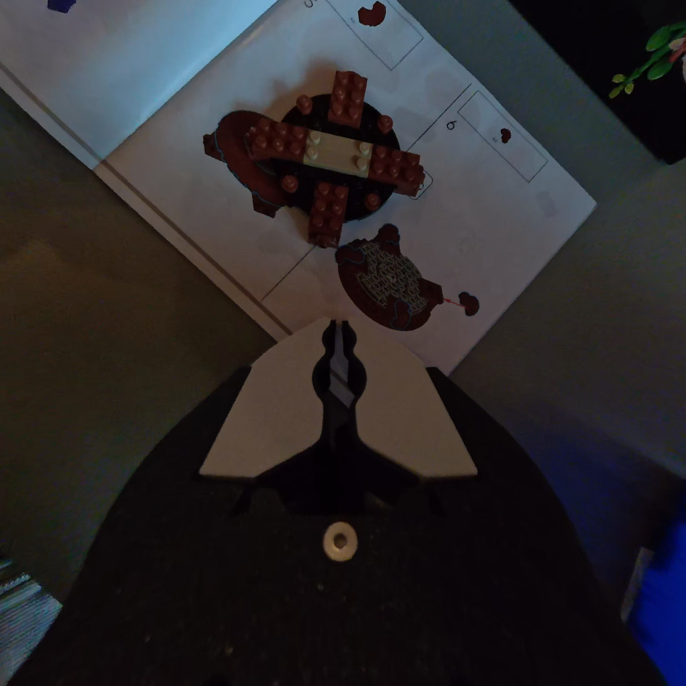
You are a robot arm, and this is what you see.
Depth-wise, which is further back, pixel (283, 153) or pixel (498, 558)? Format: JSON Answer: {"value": "pixel (283, 153)"}
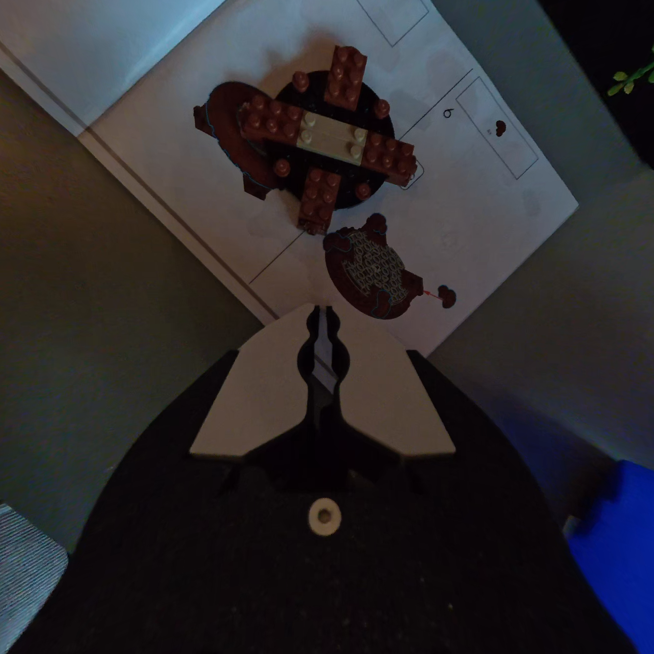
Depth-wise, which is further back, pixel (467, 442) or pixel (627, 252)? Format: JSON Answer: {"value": "pixel (627, 252)"}
